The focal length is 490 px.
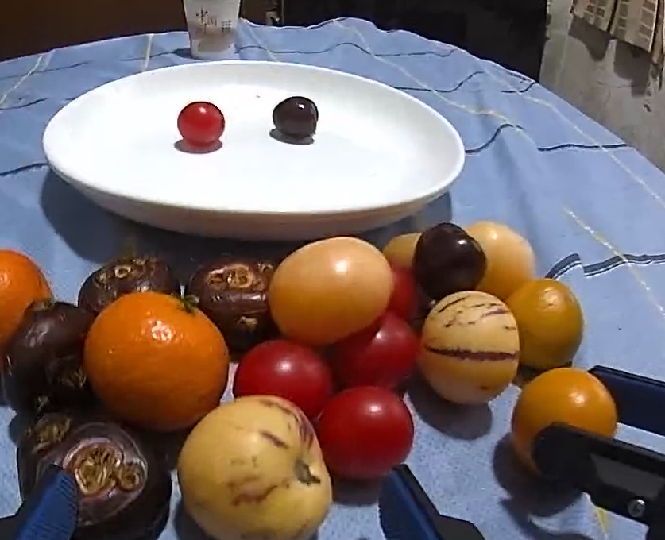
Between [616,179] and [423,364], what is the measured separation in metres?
0.361

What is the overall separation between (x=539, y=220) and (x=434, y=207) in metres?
0.067

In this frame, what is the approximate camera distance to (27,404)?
12.3cm

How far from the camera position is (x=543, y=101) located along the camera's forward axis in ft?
1.783

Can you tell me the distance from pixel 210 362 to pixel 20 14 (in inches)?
55.70

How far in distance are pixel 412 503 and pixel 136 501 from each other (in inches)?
2.77

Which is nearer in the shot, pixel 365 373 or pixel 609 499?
pixel 609 499

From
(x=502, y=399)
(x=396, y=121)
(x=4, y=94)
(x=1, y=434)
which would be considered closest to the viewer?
(x=1, y=434)

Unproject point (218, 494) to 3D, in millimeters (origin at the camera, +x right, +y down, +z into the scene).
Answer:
(-25, 51, 102)

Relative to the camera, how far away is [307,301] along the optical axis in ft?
0.501

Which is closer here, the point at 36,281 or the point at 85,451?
the point at 85,451

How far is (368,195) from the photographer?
0.905 feet

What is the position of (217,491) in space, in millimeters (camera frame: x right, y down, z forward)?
(-25, 51, 102)

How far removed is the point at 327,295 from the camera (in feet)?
0.503

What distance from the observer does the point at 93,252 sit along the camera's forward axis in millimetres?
217

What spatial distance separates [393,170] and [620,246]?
0.563ft

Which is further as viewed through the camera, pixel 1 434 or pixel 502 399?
pixel 502 399

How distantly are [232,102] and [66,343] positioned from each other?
0.294 metres

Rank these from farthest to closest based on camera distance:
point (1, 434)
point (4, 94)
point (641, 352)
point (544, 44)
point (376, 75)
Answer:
1. point (544, 44)
2. point (376, 75)
3. point (4, 94)
4. point (641, 352)
5. point (1, 434)

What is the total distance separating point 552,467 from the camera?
128 millimetres

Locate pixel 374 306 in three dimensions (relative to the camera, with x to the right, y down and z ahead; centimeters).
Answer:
(1.4, 1.1, 15.9)

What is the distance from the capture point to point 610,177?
404 millimetres

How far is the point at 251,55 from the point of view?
1.875ft
